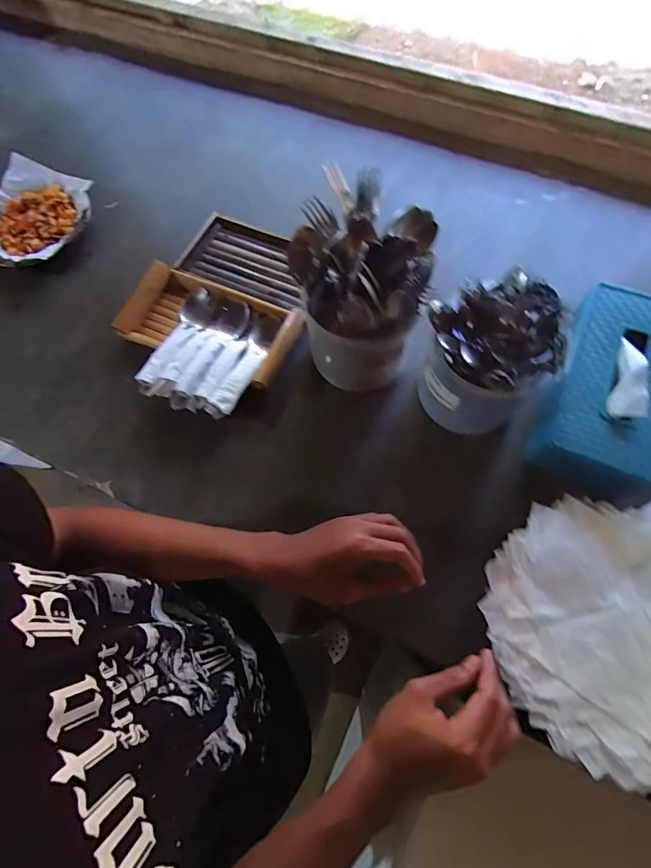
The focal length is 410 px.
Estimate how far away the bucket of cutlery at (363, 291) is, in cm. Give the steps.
Edges: (379, 176), (316, 367)
True size ≈ 25.0 cm
Size in the image = √((379 − 316)² + (367 − 176)²) = 201 px
Distance = focal length × true size / size in the image = 410 × 25.0 / 201 = 51.0 cm
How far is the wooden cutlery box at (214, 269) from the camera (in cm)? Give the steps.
Edges: (145, 271), (303, 329)
True size ≈ 25.5 cm
Size in the image = √((303 − 145)² + (329 − 271)²) = 168 px
Distance = focal length × true size / size in the image = 410 × 25.5 / 168 = 62.2 cm
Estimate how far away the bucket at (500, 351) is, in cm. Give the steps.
Edges: (487, 282), (487, 434)
True size ≈ 17.6 cm
Size in the image = 434 − 282 = 152 px
Distance = focal length × true size / size in the image = 410 × 17.6 / 152 = 47.5 cm
